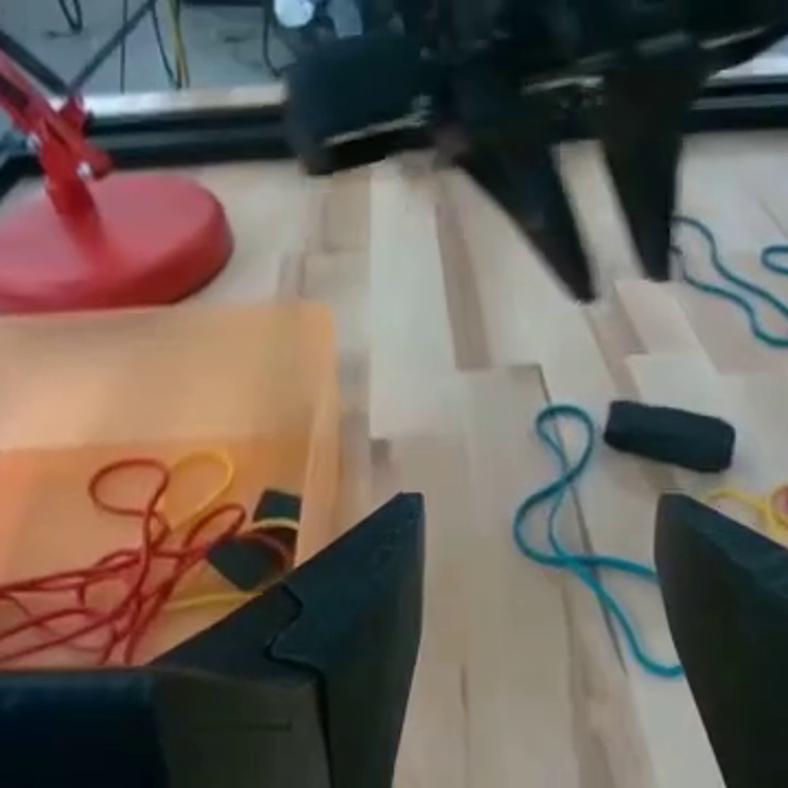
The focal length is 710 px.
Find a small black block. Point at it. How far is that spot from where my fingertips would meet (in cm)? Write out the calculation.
Where the fingertips would meet: pixel (544, 524), depth ≈ 11.0 cm
Small black block: pixel (668, 438), depth ≈ 30.2 cm
Forward = object depth - fingertip depth = 30.2 - 11.0 = 19.2 cm
Right of the fingertips ≈ 7.1 cm
Down from the fingertips ≈ -0.3 cm
Total distance = sqrt(forward^2 + right^2 + down^2) = sqrt(19.2^2 + 7.1^2 + (-0.3)^2) = 20.5 cm
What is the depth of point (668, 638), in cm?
25.1
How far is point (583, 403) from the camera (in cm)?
34.2
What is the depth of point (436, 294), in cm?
41.4
